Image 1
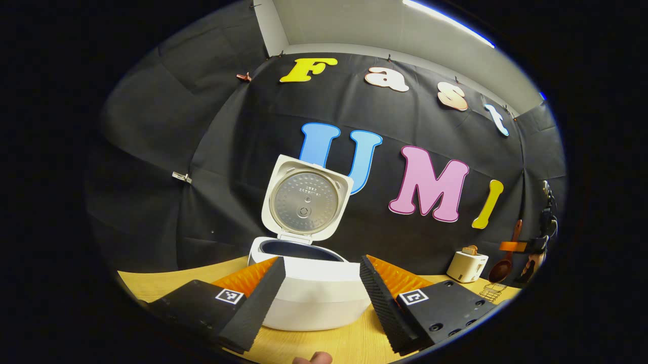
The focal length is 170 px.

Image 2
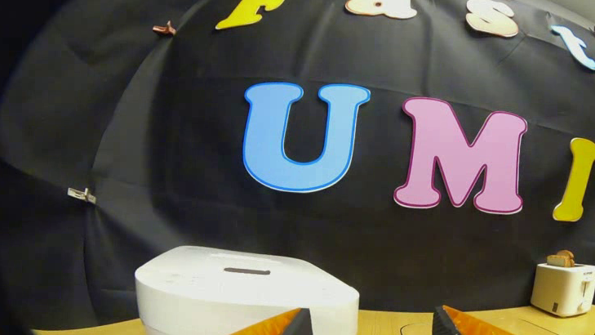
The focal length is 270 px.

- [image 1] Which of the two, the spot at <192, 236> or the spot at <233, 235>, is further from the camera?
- the spot at <233, 235>
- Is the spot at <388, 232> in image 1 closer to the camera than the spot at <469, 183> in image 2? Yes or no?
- no
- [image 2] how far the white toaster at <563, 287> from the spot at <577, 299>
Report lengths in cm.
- 6.0 cm
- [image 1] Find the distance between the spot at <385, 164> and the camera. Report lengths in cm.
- 59.8 cm
